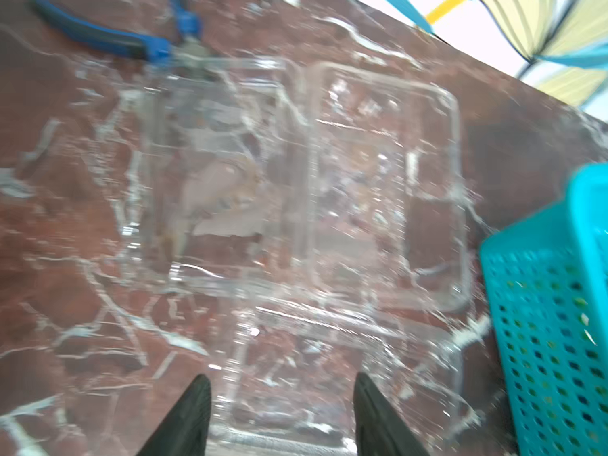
Would the teal basket at <551, 261> remain out ahead of the end effector after it moves 0.16 m forward? Answer: No
Which way is the teal basket at <551, 261> from the gripper, left or right? Answer: Right!
